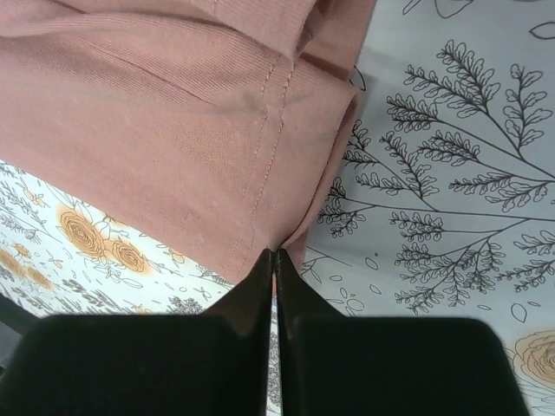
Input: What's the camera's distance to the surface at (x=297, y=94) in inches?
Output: 4.4 inches
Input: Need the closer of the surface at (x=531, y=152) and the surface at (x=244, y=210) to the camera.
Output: The surface at (x=531, y=152)
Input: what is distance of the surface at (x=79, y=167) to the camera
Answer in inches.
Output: 7.5 inches
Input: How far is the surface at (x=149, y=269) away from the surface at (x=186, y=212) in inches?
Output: 3.0 inches
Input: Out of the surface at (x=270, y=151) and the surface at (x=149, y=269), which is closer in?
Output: The surface at (x=270, y=151)
